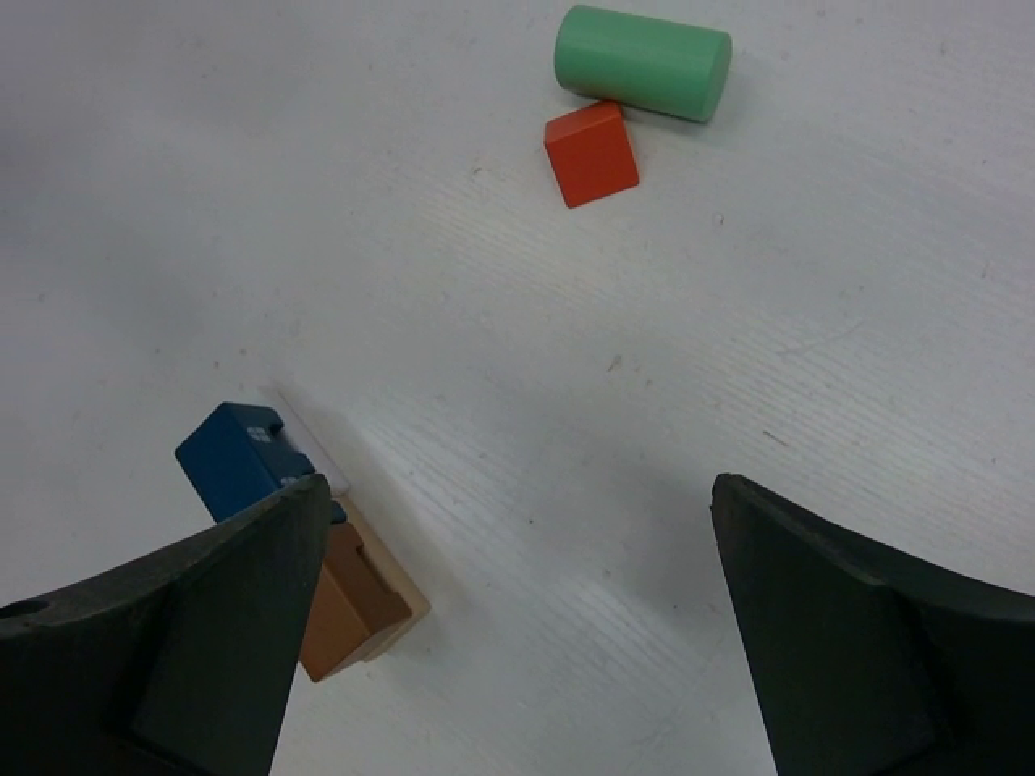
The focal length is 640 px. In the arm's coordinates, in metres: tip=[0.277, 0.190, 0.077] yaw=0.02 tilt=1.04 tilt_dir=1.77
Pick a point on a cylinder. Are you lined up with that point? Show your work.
Cylinder: pixel (659, 65)
Where the gripper would land, going straight down: (596, 478)
Error right in the image ≈ 0.029 m
Error up in the image ≈ 0.139 m
Image right, in the arm's axes = (cos(yaw), sin(yaw)) = (cos(0.02), sin(0.02)) = (1.000, 0.020)
Image up, in the arm's axes = (-sin(yaw), cos(yaw)) = (-0.020, 1.000)
Move = error right × image right + error up × image up = 0.029 × (1.000, 0.020) + 0.139 × (-0.020, 1.000) = (0.026, 0.140) m
Goal = tip + move = (0.277, 0.190) + (0.026, 0.140) = (0.303, 0.330) m
Distance to move = √(0.026² + 0.140²) = 0.142 m
Lined up (within 0.02 m)? 0.142 ≥ 0.02, so no
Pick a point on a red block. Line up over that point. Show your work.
Red block: pixel (587, 141)
Where the gripper would land, going straight down: (596, 478)
Error right in the image ≈ 0.002 m
Error up in the image ≈ 0.120 m
Image right, in the arm's axes = (cos(yaw), sin(yaw)) = (cos(0.02), sin(0.02)) = (1.000, 0.020)
Image up, in the arm's axes = (-sin(yaw), cos(yaw)) = (-0.020, 1.000)
Move = error right × image right + error up × image up = 0.002 × (1.000, 0.020) + 0.120 × (-0.020, 1.000) = (0.000, 0.120) m
Goal = tip + move = (0.277, 0.190) + (0.000, 0.120) = (0.277, 0.310) m
Distance to move = √(0.000² + 0.120²) = 0.120 m
Already lined up (within 0.02 m)? 0.120 ≥ 0.02, so no
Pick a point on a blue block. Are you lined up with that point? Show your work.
Blue block: pixel (238, 459)
Where the gripper would land, going straight down: (596, 478)
Error right in the image ≈ -0.121 m
Error up in the image ≈ 0.006 m
Image right, in the arm's axes = (cos(yaw), sin(yaw)) = (cos(0.02), sin(0.02)) = (1.000, 0.020)
Image up, in the arm's axes = (-sin(yaw), cos(yaw)) = (-0.020, 1.000)
Move = error right × image right + error up × image up = -0.121 × (1.000, 0.020) + 0.006 × (-0.020, 1.000) = (-0.121, 0.004) m
Goal = tip + move = (0.277, 0.190) + (-0.121, 0.004) = (0.156, 0.194) m
Distance to move = √((-0.121)² + 0.004²) = 0.121 m
Lined up (within 0.02 m)? 0.121 ≥ 0.02, so no
